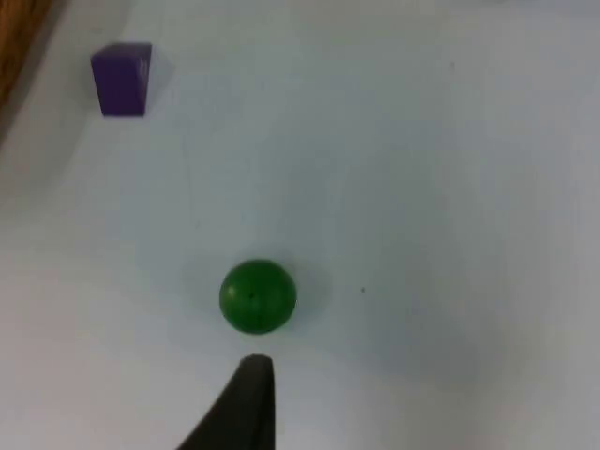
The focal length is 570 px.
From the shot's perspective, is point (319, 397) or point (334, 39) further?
point (334, 39)

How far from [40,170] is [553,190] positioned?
0.34 m

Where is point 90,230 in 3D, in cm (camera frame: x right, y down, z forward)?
(-13.6, -0.7, 37.4)

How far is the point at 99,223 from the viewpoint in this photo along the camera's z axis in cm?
37.5

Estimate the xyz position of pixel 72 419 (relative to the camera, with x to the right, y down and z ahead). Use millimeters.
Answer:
(-134, 106, 343)

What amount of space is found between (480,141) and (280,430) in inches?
8.76

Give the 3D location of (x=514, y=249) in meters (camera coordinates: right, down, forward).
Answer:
(0.133, 0.005, 0.355)

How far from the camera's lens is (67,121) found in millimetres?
397

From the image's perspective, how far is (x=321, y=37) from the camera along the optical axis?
1.328ft

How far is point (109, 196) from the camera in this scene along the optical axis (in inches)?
14.96

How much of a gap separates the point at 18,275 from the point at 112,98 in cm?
13.1

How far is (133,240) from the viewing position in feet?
1.22

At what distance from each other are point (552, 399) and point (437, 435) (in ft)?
0.23

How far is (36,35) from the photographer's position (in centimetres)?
41.5

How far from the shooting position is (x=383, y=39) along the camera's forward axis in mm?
402

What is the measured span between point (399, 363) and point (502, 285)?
0.258ft

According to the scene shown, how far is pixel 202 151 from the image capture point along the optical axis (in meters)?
0.39

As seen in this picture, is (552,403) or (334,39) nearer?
(552,403)

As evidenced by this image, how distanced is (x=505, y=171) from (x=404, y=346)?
0.431 feet

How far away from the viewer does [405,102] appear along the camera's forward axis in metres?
0.39
